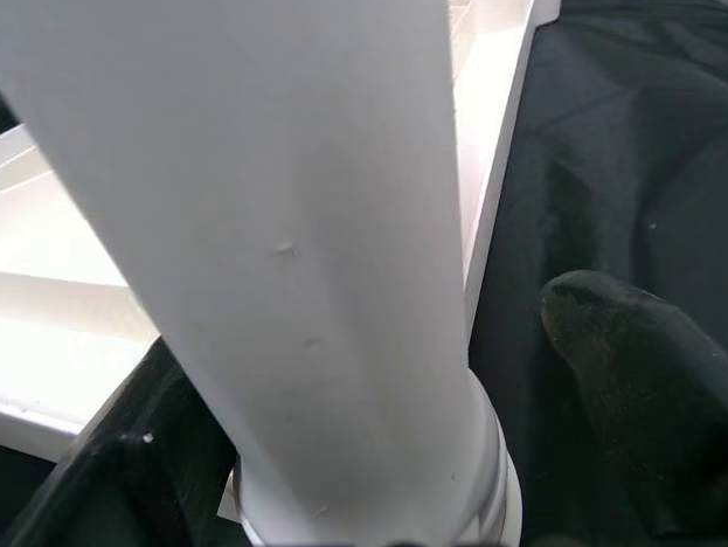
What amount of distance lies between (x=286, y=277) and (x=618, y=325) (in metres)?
0.05

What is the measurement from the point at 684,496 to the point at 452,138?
2.23 inches

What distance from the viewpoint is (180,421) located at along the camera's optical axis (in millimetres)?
63

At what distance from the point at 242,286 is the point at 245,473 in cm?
2.9

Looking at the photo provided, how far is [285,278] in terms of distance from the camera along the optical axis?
62mm

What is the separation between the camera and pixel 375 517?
0.222ft

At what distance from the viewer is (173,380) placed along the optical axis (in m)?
0.07

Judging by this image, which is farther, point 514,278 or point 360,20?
point 514,278

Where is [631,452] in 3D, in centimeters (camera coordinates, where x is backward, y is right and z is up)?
(-7.1, 4.0, -2.7)

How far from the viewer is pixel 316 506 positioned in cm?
6.7

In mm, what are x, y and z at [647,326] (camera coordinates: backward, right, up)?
(-72, 43, -8)

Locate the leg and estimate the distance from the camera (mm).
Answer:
(298, 229), 59 mm

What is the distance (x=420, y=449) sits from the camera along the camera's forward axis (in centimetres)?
6.5

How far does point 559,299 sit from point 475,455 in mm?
38

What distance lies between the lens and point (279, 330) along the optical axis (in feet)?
0.21

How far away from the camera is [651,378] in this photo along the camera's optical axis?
0.07 m

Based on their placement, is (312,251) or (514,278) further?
(514,278)
